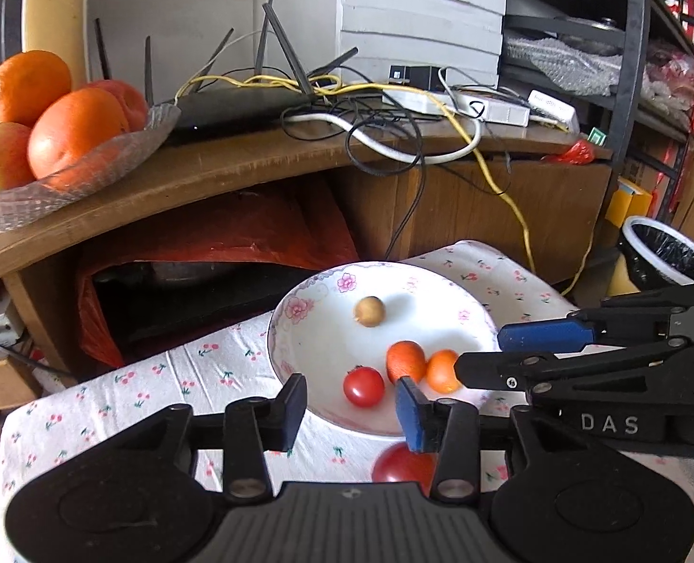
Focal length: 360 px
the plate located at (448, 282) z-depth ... 0.317 meters
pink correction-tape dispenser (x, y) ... Not visible
